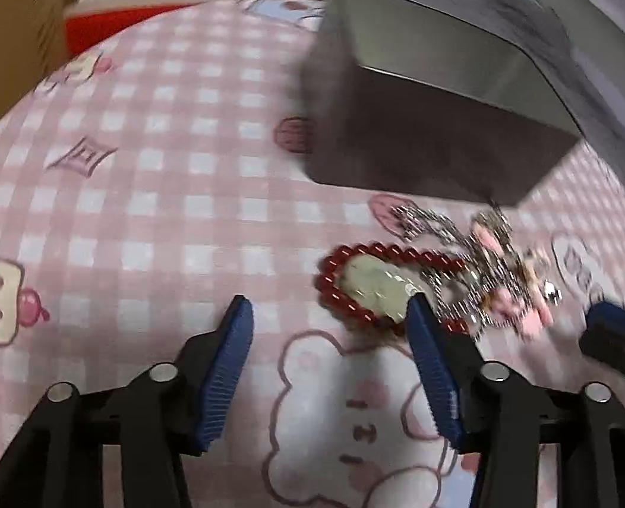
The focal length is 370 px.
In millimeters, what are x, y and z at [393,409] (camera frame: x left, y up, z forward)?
(-30, -61, 130)

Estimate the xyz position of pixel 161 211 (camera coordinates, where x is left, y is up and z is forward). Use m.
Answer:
(0.063, 0.016, 0.142)

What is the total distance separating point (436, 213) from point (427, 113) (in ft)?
0.209

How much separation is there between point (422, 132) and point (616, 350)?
0.421 ft

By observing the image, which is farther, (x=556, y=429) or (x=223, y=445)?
(x=223, y=445)

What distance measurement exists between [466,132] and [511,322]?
0.316ft

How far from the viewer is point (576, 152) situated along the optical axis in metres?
0.280

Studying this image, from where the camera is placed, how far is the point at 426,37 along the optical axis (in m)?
0.189

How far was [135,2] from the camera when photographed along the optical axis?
2.427ft

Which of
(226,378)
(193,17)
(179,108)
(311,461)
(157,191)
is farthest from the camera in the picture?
(193,17)

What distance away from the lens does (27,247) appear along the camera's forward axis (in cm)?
11.6

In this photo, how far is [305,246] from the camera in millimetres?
154

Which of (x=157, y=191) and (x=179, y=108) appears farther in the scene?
(x=179, y=108)

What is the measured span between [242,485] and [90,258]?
98 mm

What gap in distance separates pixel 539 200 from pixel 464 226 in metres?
0.086

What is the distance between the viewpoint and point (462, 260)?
0.154 m

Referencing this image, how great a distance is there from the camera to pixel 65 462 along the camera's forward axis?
0.162 ft

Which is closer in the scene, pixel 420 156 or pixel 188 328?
pixel 188 328

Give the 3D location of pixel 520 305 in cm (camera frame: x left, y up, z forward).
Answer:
(-10.3, -2.8, 16.2)

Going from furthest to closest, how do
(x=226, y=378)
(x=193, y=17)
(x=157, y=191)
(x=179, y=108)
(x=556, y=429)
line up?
1. (x=193, y=17)
2. (x=179, y=108)
3. (x=157, y=191)
4. (x=226, y=378)
5. (x=556, y=429)

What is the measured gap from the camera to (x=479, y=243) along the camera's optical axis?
17.5cm

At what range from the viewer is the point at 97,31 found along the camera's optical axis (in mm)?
725

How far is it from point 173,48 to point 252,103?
70mm
